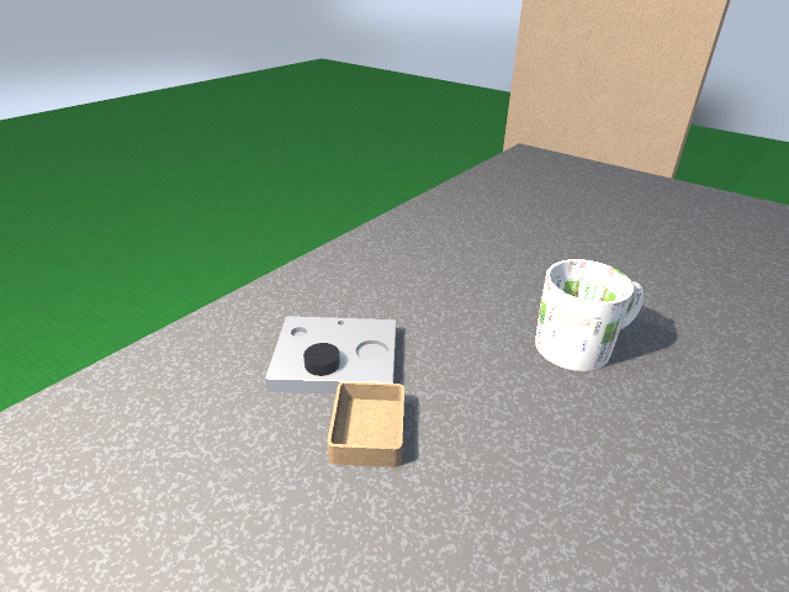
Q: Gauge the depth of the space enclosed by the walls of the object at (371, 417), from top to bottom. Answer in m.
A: 0.018 metres
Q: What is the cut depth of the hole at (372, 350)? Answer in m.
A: 0.005 metres
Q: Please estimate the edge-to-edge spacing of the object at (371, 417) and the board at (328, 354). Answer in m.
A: 0.005 metres
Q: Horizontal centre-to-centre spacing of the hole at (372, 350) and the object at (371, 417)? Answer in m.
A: 0.087 metres
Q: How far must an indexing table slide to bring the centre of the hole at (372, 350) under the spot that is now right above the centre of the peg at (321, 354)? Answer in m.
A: 0.050 metres
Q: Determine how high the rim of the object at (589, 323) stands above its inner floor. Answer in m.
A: 0.074 metres
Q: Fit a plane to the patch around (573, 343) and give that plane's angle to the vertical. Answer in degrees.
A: 2 deg
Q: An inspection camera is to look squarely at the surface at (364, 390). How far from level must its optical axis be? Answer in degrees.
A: 2 deg
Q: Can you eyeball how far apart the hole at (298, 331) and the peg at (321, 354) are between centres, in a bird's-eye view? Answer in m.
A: 0.057 metres
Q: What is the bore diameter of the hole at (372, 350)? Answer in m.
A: 0.031 metres
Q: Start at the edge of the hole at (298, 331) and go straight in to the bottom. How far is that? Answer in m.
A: 0.006 metres
